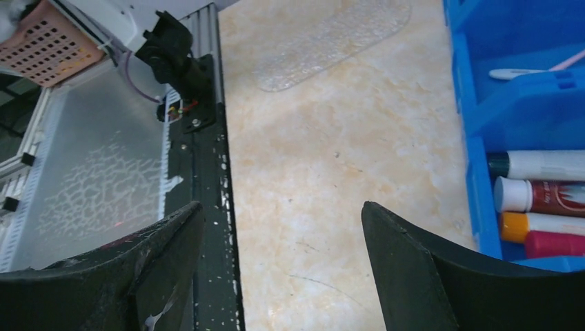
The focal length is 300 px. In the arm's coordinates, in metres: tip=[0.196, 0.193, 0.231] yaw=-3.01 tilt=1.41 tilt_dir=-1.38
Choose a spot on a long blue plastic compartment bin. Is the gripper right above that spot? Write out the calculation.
Long blue plastic compartment bin: at (523, 113)
Where the gripper would land: (355, 282)
Gap right in the picture ≈ 0.177 m
Gap up in the picture ≈ 0.115 m
Picture right, in the arm's axes = (cos(yaw), sin(yaw)) = (cos(-3.01), sin(-3.01)) = (-0.991, -0.131)
Picture up, in the arm's axes = (-sin(yaw), cos(yaw)) = (0.131, -0.991)
Move = gap right × picture right + gap up × picture up = 0.177 × (-0.991, -0.131) + 0.115 × (0.131, -0.991) = (-0.160, -0.137) m
Goal = tip + move = (0.196, 0.193) + (-0.160, -0.137) = (0.036, 0.056) m
Distance to move = √((-0.160)² + (-0.137)²) = 0.211 m
Lined up (within 0.02 m)? 0.211 ≥ 0.02, so no
